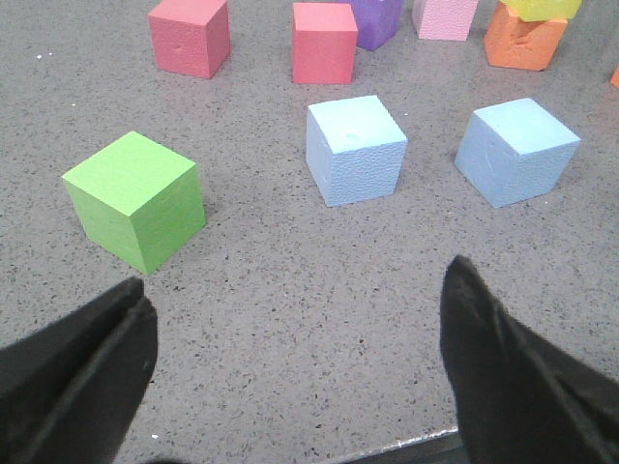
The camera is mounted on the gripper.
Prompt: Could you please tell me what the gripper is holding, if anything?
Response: Nothing, it's empty

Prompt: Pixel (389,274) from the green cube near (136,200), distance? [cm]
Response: Roughly 17.9 cm.

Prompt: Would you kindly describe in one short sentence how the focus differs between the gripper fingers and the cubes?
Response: The gripper fingers are dark and blurry, while the cubes look fairly sharp.

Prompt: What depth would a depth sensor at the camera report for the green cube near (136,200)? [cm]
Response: Roughly 29.5 cm.

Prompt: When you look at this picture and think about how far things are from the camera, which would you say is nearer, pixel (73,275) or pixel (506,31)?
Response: Pixel (73,275).

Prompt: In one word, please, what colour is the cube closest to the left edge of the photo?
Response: Green

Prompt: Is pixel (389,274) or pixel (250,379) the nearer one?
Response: Pixel (250,379).

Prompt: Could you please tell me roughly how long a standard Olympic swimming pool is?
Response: 50 metres

